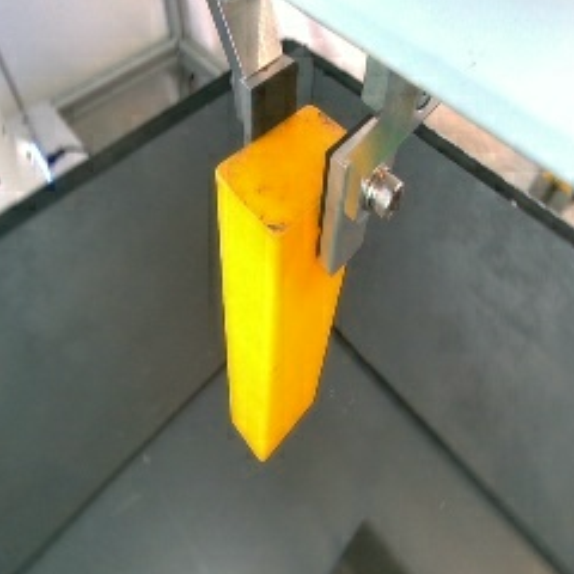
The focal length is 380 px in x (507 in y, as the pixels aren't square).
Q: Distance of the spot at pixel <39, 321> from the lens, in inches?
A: 13.7 inches.
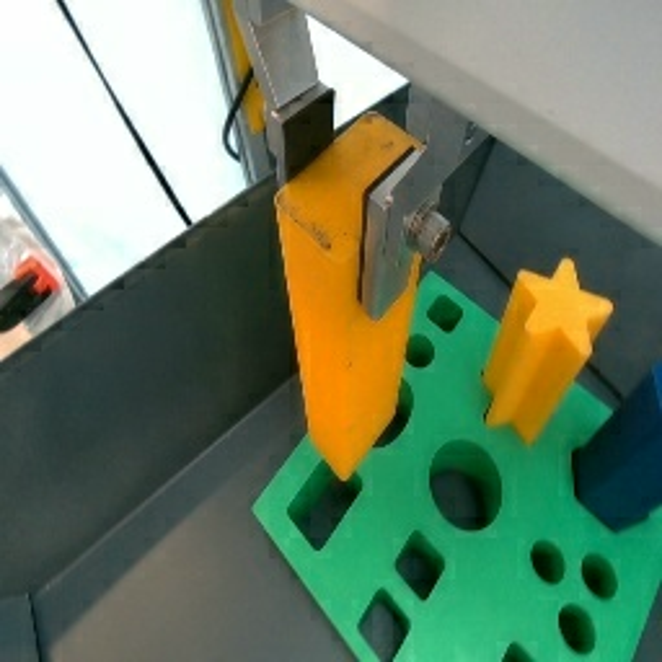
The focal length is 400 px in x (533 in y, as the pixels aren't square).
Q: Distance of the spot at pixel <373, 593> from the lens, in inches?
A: 10.7 inches.
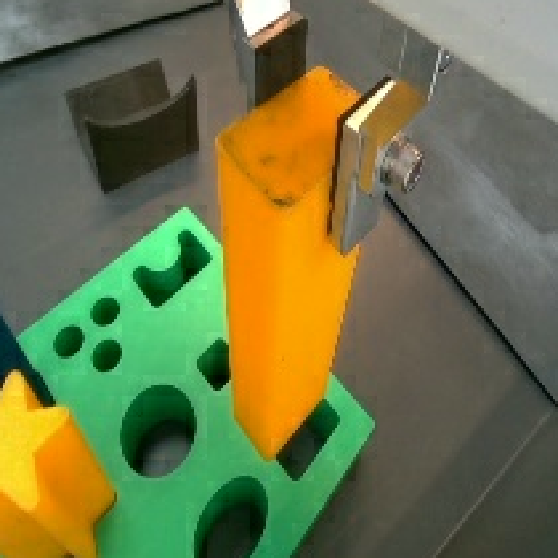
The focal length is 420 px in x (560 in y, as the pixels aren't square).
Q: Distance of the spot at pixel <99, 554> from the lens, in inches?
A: 10.2 inches.
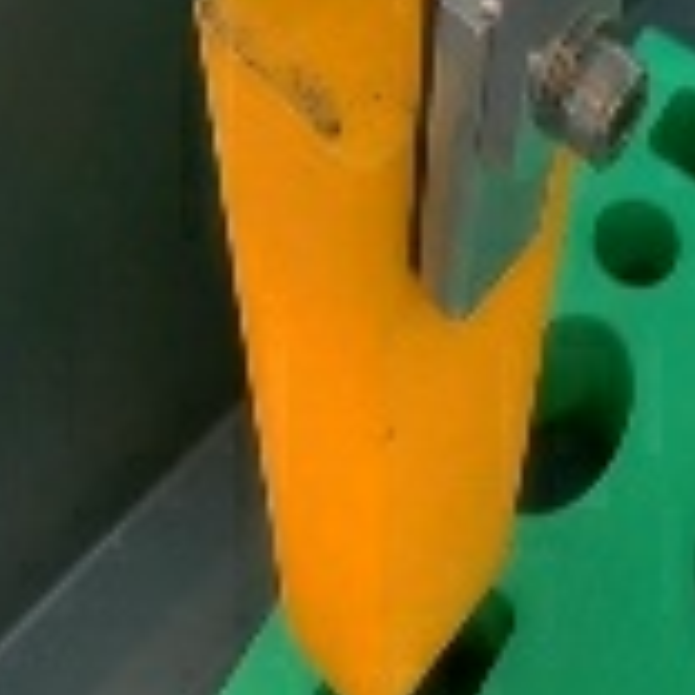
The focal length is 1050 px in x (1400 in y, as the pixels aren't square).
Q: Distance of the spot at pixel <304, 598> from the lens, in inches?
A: 9.5 inches.
